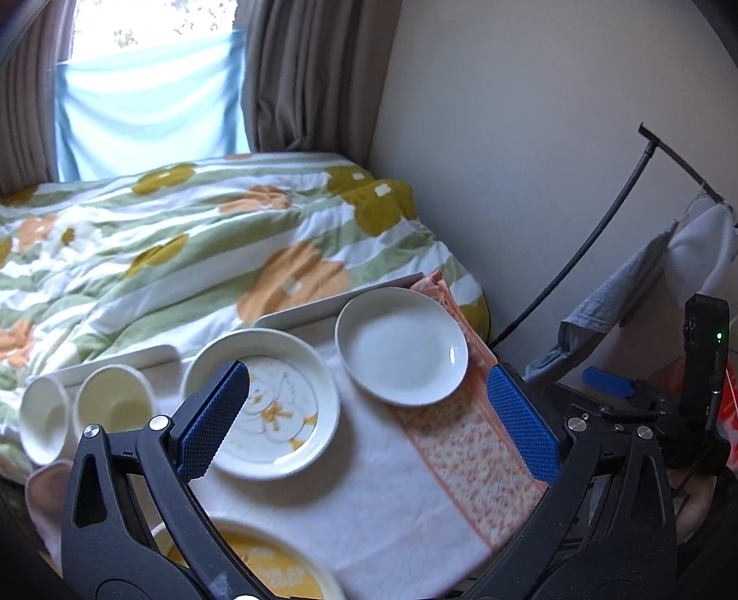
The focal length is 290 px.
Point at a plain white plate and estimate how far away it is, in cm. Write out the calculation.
Pixel: (401, 346)
Endpoints: (341, 309), (460, 383)
Span in the image = √((460 - 341)² + (383 - 309)²) = 140 px
True span ≈ 18.4 cm
Distance from the camera = focal length · true span / span in the image = 290 · 18.4 / 140 = 38.1 cm
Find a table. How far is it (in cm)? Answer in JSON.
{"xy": [369, 499], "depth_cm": 24.0}
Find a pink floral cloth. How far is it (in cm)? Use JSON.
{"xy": [466, 457], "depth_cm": 29.1}
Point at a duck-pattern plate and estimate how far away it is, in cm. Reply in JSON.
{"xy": [277, 406], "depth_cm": 29.4}
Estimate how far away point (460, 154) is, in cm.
92.9
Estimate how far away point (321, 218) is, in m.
0.79
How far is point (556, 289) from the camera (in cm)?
71.8
